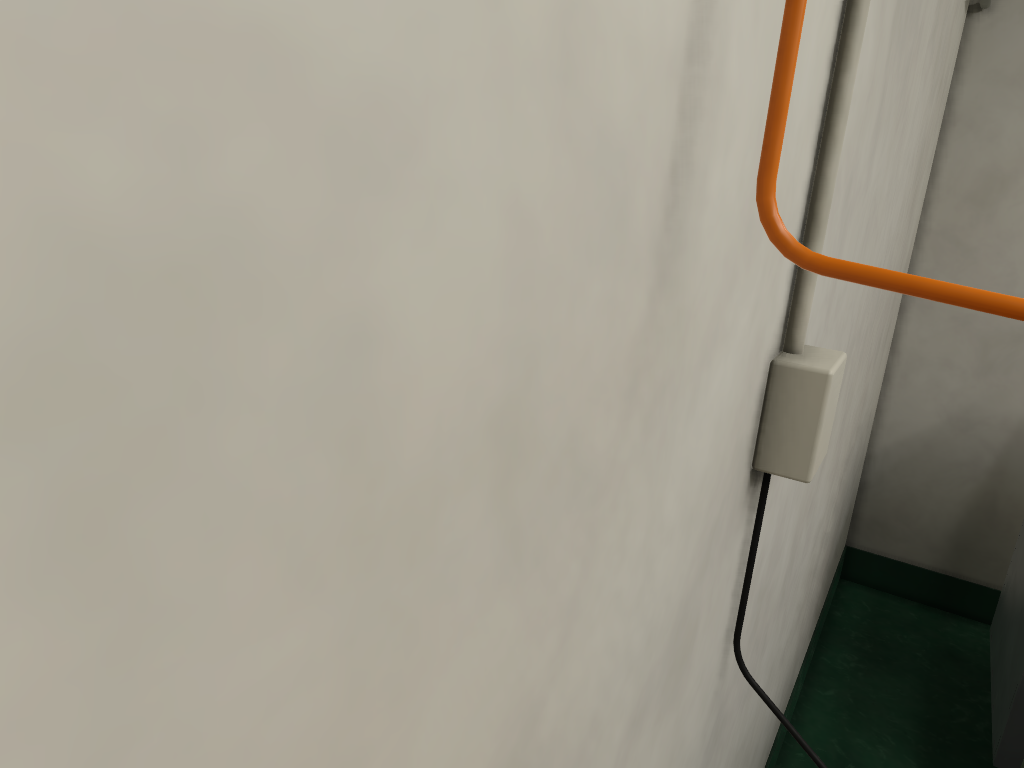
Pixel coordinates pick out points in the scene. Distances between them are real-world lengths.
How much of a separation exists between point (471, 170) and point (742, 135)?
1.047 feet

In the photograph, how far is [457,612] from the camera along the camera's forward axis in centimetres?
29.6

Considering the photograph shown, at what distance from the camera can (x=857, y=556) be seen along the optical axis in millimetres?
2876

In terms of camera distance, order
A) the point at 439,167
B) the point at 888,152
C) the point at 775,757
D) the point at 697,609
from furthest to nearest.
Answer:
the point at 775,757 → the point at 888,152 → the point at 697,609 → the point at 439,167

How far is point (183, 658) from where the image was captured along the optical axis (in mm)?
181

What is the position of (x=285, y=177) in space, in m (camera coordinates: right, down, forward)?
(-0.053, -0.048, 0.177)

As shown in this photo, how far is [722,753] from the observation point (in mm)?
1081

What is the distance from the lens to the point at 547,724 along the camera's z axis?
41.4 centimetres

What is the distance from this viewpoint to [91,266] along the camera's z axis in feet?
0.46

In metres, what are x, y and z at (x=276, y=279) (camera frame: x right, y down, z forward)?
(-0.056, -0.025, 0.181)

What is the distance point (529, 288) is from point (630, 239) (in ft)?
0.32

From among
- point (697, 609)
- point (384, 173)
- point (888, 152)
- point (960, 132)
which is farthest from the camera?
point (960, 132)

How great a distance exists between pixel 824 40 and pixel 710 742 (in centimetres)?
81.0

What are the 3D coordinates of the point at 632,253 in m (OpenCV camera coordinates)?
(0.060, -0.065, 0.374)

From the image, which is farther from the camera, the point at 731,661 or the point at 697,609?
the point at 731,661

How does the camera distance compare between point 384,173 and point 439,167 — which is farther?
point 439,167

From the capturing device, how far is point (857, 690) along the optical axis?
2307 mm

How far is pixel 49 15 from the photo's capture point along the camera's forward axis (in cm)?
12.6

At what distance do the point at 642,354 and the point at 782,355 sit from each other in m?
0.40

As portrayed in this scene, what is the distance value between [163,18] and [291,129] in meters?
0.04

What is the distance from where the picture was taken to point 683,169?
41.2cm

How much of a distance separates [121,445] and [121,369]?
16 millimetres

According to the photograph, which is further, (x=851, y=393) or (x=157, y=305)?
(x=851, y=393)
